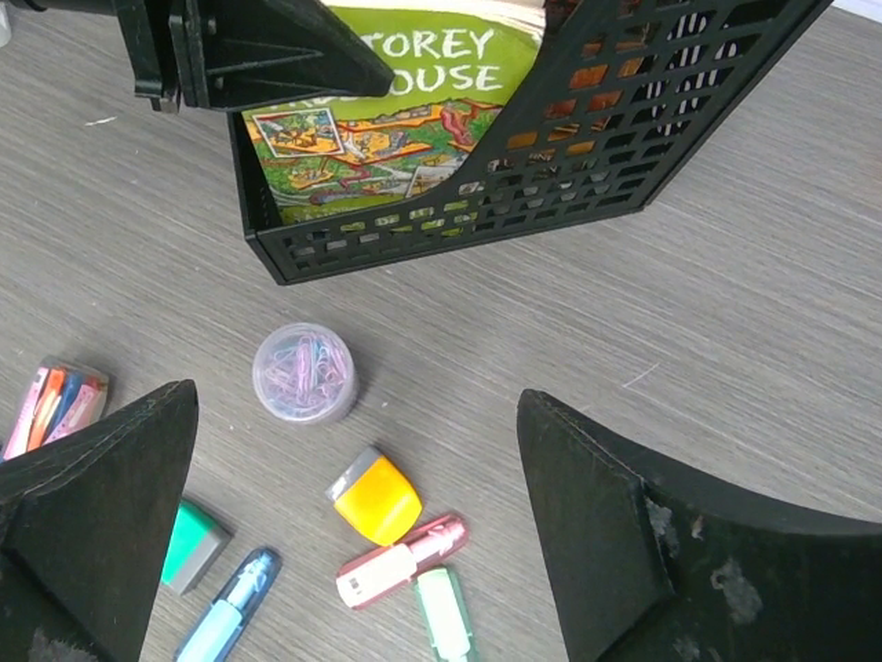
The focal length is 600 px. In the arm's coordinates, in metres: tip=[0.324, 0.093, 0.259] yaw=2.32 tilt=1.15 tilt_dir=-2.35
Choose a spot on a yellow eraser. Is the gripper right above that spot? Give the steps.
Yellow eraser: at (375, 499)
Spot straight below the gripper: (386, 457)
Error right in the image ≈ -0.006 m
Error up in the image ≈ -0.024 m
Image right, in the arm's axes = (cos(yaw), sin(yaw)) = (cos(2.32), sin(2.32)) = (-0.681, 0.732)
Image up, in the arm's axes = (-sin(yaw), cos(yaw)) = (-0.732, -0.681)
Move = error right × image right + error up × image up = -0.006 × (-0.681, 0.732) + (-0.024) × (-0.732, -0.681) = (0.022, 0.012) m
New position = tip + move = (0.324, 0.093) + (0.022, 0.012) = (0.346, 0.105) m
Distance to move = √(0.022² + 0.012²) = 0.025 m
Lined up (within 0.02 m)? 0.025 ≥ 0.02, so no
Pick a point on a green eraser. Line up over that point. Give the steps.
Green eraser: at (200, 538)
Spot straight below the gripper: (386, 457)
Error right in the image ≈ -0.114 m
Error up in the image ≈ -0.049 m
Image right, in the arm's axes = (cos(yaw), sin(yaw)) = (cos(2.32), sin(2.32)) = (-0.681, 0.732)
Image up, in the arm's axes = (-sin(yaw), cos(yaw)) = (-0.732, -0.681)
Move = error right × image right + error up × image up = -0.114 × (-0.681, 0.732) + (-0.049) × (-0.732, -0.681) = (0.114, -0.050) m
New position = tip + move = (0.324, 0.093) + (0.114, -0.050) = (0.438, 0.043) m
Distance to move = √(0.114² + (-0.050)²) = 0.124 m
Lined up before the move (within 0.02 m)? 0.124 ≥ 0.02, so no
